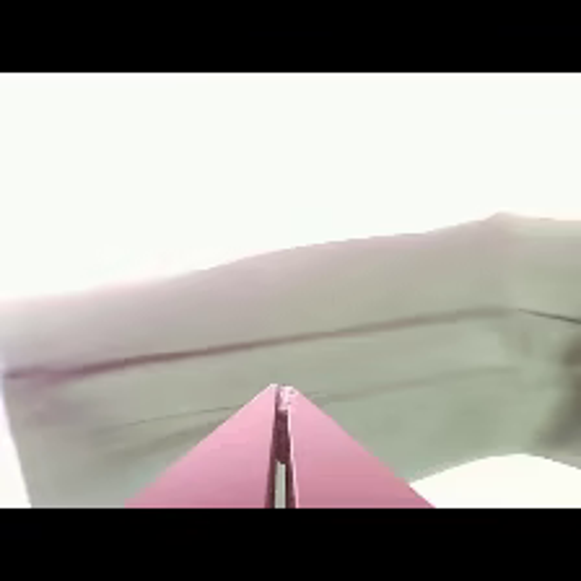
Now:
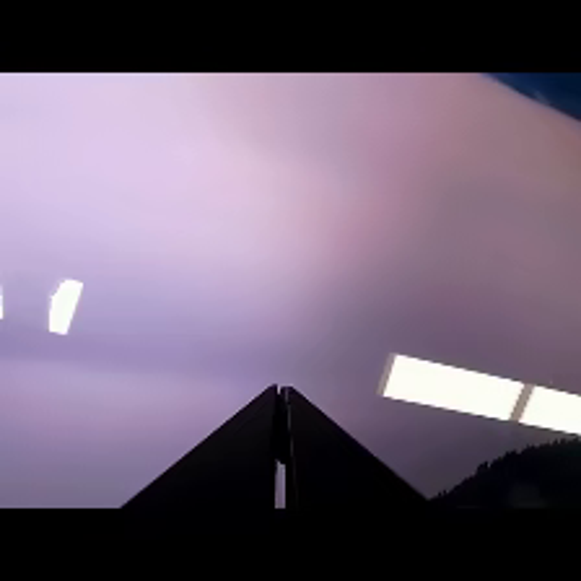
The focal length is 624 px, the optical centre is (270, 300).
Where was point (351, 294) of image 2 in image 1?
out of view
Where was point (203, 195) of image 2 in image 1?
out of view
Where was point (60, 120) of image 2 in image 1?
out of view
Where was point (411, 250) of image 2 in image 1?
out of view
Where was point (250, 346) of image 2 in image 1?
out of view
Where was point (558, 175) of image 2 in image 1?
out of view
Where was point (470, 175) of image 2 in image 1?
out of view
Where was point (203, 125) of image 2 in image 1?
out of view
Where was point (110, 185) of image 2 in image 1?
out of view
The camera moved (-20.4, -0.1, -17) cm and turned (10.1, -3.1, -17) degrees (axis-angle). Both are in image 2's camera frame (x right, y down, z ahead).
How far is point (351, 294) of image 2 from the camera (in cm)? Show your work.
In image 1: out of view, so can't triangulate
Depth ≈ 43.2 cm
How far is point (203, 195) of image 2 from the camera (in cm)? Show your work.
In image 1: out of view, so can't triangulate
Depth ≈ 38.2 cm
